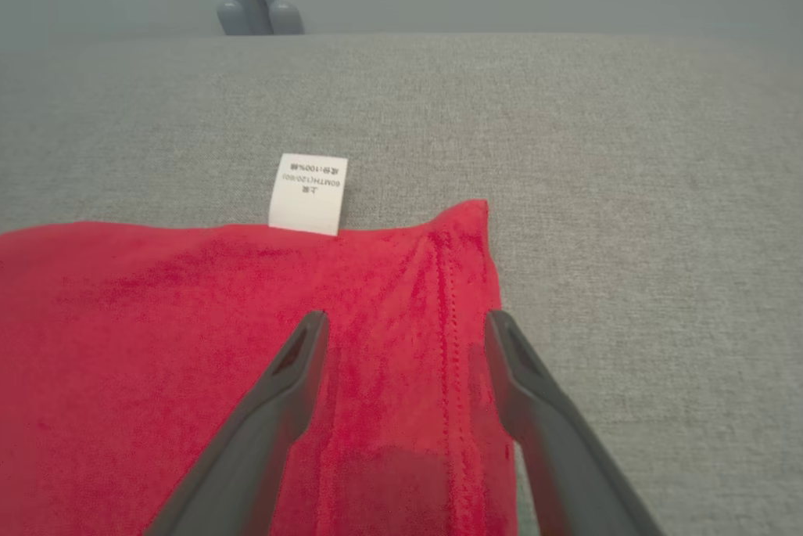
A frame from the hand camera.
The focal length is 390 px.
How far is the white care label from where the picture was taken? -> 14.1 cm
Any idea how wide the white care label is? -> 2.5 cm
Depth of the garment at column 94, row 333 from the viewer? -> 12.7 cm
